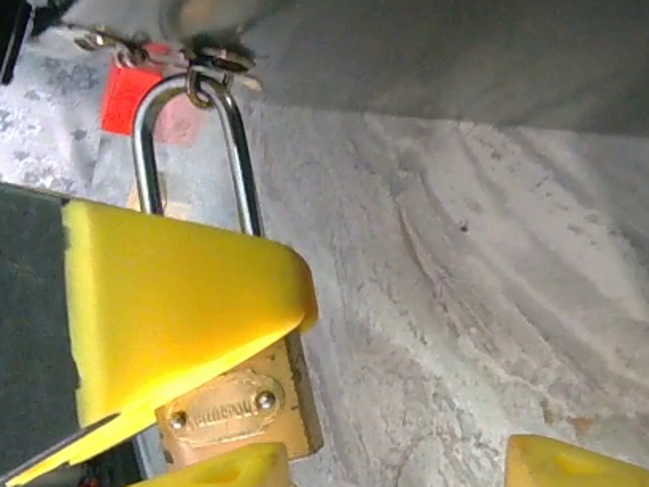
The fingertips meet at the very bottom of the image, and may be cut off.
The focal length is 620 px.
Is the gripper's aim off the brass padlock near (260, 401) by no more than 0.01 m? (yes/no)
No
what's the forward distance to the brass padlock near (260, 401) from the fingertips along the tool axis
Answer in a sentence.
For the fingertips to be even with the brass padlock near (260, 401), the arm must advance 0.019 m.
